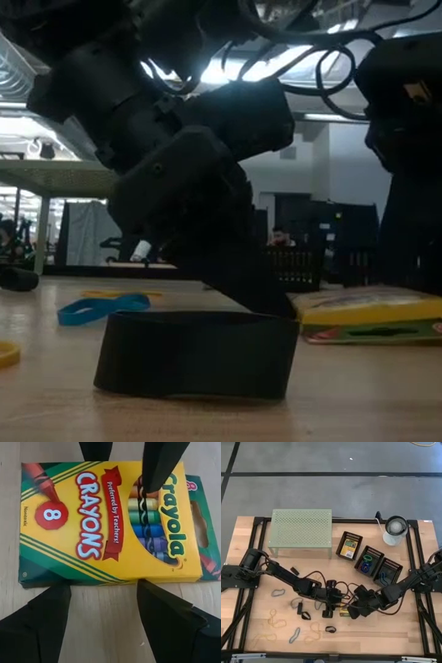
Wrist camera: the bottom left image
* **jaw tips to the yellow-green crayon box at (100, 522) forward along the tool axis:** 1 centimeter
